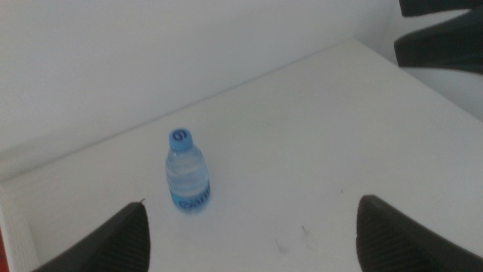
How wide is the bottle, for grasping purposes? Roughly is fine.
about 6cm
camera to the bottle distance pls
Roughly is fine.
about 47cm
